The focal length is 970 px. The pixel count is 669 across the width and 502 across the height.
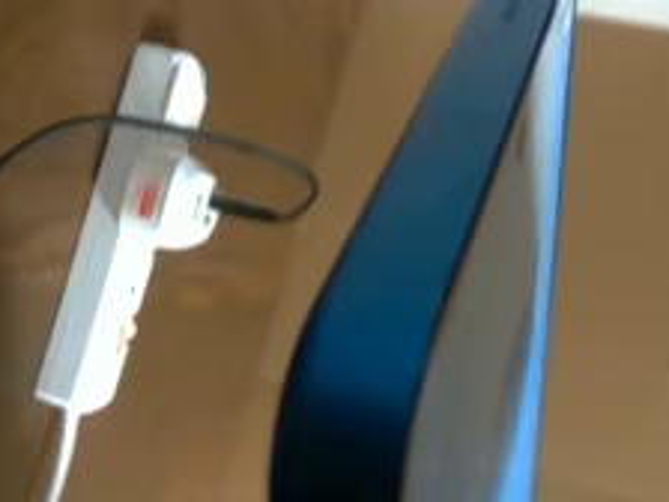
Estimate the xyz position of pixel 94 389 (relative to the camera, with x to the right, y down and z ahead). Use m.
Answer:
(-0.135, 0.077, 0.537)

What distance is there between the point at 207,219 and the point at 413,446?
48.7 cm

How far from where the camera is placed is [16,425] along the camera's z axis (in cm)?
51.2

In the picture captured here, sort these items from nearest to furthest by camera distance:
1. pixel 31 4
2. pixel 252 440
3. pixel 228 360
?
pixel 31 4, pixel 228 360, pixel 252 440

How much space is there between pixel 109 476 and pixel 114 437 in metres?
0.03

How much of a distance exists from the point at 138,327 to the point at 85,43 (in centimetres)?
22.2

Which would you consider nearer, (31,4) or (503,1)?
(503,1)

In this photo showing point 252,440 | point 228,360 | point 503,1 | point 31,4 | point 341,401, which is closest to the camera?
point 341,401

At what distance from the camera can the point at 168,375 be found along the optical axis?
28.27 inches

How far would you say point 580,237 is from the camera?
87.6 cm

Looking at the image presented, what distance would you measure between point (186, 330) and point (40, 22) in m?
0.34

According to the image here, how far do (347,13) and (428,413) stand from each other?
903 millimetres

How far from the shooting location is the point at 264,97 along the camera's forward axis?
0.76 metres

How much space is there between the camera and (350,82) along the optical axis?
37.38 inches

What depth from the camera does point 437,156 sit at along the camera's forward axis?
6.8 centimetres

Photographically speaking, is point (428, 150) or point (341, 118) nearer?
point (428, 150)

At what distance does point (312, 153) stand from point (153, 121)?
1.351ft

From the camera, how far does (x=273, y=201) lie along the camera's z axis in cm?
85.2

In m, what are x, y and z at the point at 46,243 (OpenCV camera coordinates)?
(-0.149, -0.004, 0.491)

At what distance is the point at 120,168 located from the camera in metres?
0.52

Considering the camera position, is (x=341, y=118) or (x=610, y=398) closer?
(x=610, y=398)

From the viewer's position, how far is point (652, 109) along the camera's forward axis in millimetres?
875

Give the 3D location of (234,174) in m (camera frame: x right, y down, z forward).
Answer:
(-0.078, -0.059, 0.741)
